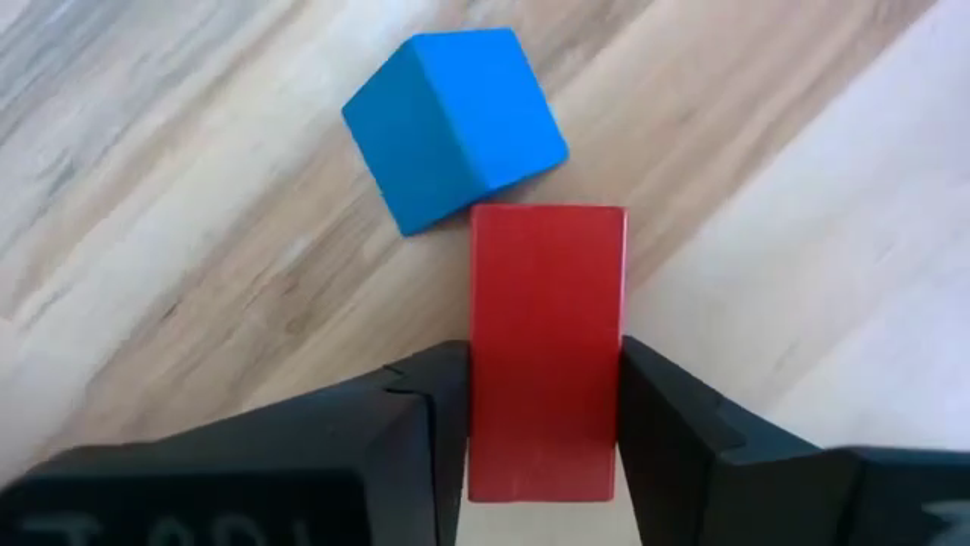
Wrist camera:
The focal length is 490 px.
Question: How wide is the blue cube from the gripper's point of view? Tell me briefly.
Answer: The real-world width of the blue cube is close to 38 mm.

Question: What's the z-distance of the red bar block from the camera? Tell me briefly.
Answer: Seen from the camera, the red bar block lies at a depth of 94 mm.

